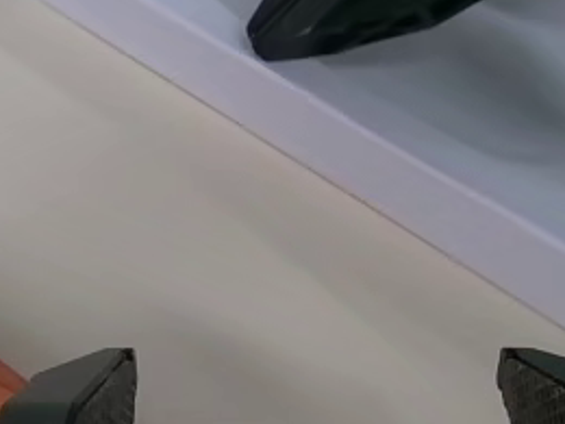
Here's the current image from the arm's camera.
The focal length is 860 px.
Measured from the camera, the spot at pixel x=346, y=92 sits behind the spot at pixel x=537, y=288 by 1.2 in.
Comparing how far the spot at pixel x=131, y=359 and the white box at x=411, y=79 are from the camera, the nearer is the spot at pixel x=131, y=359.
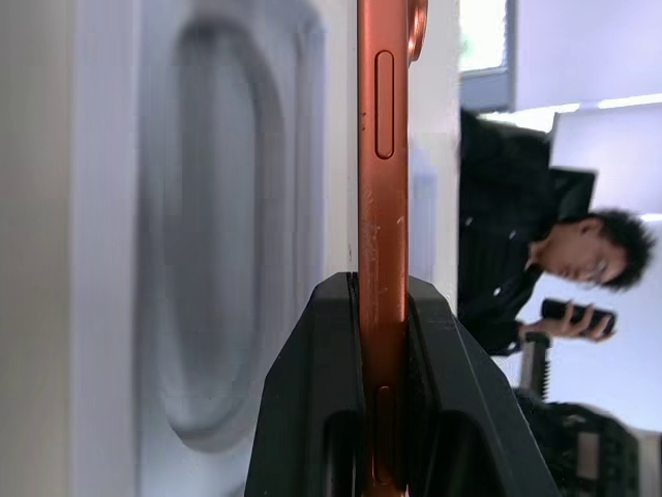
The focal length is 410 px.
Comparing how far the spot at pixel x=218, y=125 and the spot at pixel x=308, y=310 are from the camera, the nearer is the spot at pixel x=308, y=310.
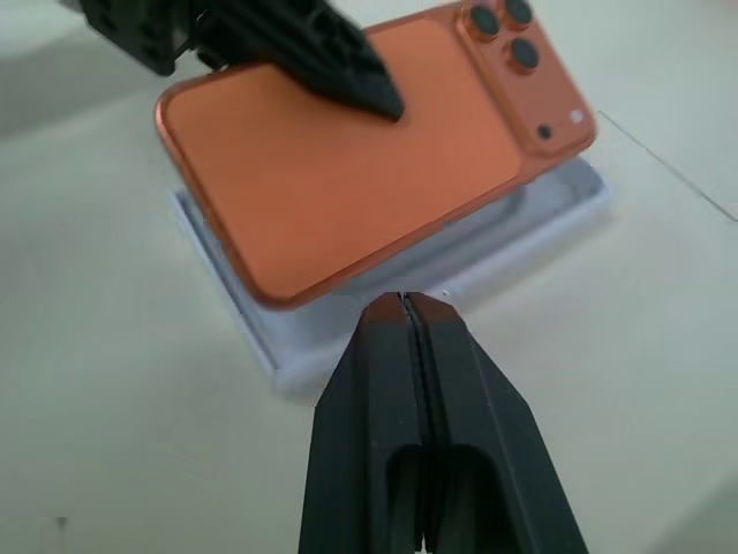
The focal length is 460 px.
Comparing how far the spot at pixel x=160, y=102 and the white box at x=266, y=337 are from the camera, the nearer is the spot at pixel x=160, y=102.
